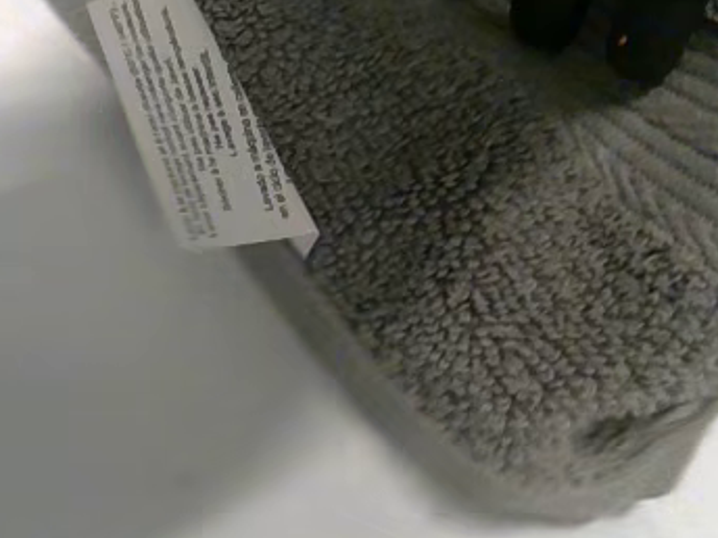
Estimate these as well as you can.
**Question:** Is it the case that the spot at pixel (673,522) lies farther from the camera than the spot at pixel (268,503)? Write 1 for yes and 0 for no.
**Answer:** 1

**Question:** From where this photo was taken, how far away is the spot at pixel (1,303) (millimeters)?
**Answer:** 134mm

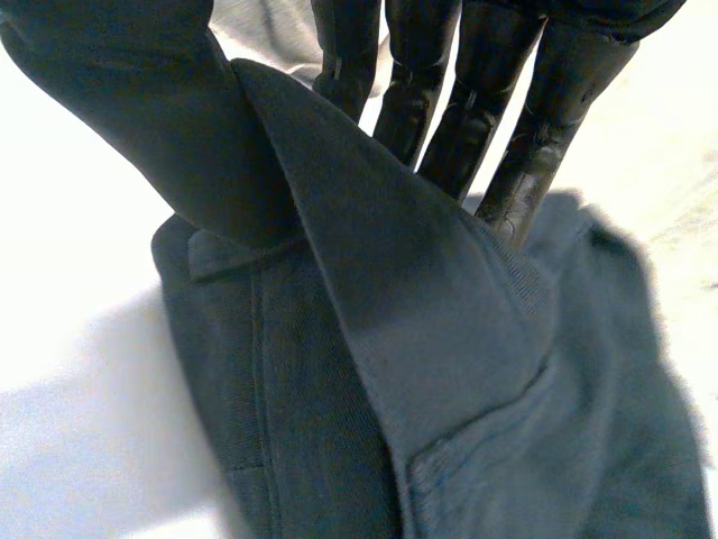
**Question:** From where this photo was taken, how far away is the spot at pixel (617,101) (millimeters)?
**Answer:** 609mm

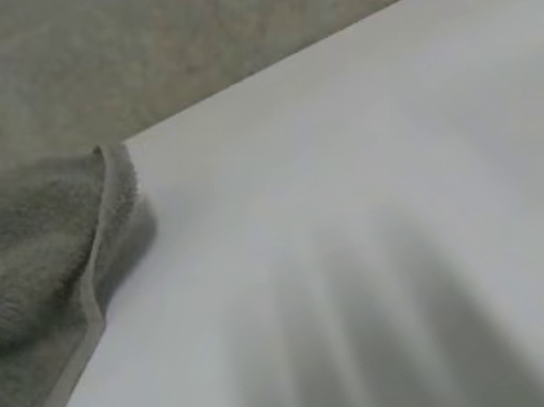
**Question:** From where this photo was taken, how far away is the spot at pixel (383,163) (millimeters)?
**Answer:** 386mm

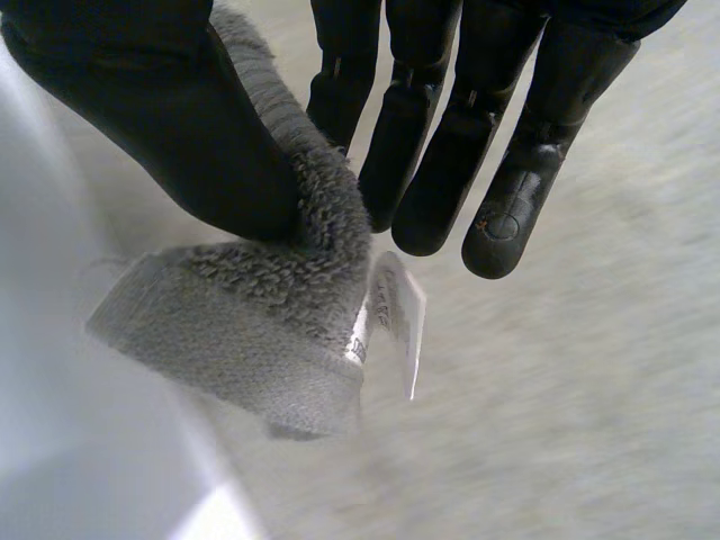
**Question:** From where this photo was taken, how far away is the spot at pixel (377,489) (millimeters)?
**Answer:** 497mm

